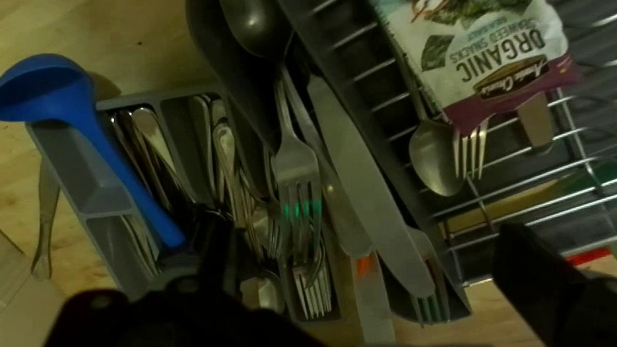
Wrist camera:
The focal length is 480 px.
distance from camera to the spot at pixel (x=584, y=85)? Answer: The depth is 36.3 centimetres.
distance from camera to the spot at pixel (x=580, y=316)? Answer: The depth is 10.1 centimetres.
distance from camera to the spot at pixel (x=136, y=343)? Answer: The depth is 10.6 centimetres.
